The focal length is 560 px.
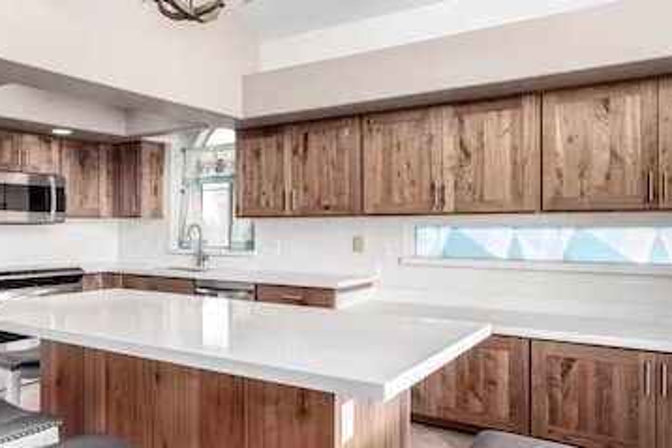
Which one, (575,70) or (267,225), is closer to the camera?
(575,70)

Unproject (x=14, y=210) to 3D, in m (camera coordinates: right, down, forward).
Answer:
(-2.72, -0.11, 4.55)

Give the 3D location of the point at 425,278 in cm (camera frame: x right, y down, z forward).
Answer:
(63, 39, 412)

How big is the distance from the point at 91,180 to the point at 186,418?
397cm

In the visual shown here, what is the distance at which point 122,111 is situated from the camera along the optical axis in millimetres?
5071

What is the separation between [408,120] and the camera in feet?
12.6

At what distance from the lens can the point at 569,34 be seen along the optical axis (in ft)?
10.2

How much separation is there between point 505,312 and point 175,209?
3.31 m

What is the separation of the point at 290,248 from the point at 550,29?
2525 millimetres

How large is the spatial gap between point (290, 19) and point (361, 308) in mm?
2184

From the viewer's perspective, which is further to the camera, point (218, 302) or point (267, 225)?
point (267, 225)

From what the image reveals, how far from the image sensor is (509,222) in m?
3.87

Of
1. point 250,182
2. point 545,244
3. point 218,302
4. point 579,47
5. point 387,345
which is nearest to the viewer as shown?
point 387,345

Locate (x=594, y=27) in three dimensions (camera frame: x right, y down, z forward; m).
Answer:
(1.33, -1.03, 3.06)

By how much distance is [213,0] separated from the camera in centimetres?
202

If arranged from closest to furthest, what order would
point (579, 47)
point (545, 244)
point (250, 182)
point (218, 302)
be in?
point (218, 302) < point (579, 47) < point (545, 244) < point (250, 182)

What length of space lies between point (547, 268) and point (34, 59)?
3206mm

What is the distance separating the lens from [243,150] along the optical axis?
4516 mm

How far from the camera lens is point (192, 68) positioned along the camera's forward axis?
368cm

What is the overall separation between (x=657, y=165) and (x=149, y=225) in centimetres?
445

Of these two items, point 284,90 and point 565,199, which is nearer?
point 565,199

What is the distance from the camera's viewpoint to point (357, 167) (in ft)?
13.2

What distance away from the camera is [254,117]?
4.13 metres
